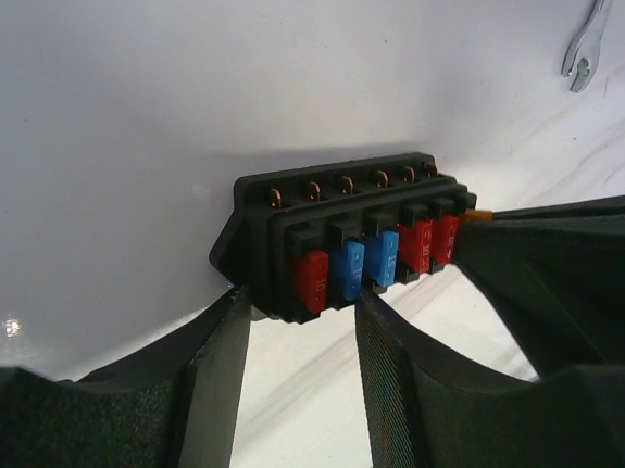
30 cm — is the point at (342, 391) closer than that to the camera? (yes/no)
yes
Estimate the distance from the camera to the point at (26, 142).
10.5 cm or so.
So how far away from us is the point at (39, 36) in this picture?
Roughly 10.0 cm from the viewpoint.
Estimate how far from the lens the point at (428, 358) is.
Close to 8.2 cm.
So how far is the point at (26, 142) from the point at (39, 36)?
2.6 cm or so.
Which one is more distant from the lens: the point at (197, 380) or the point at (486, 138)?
The point at (486, 138), it's more distant.
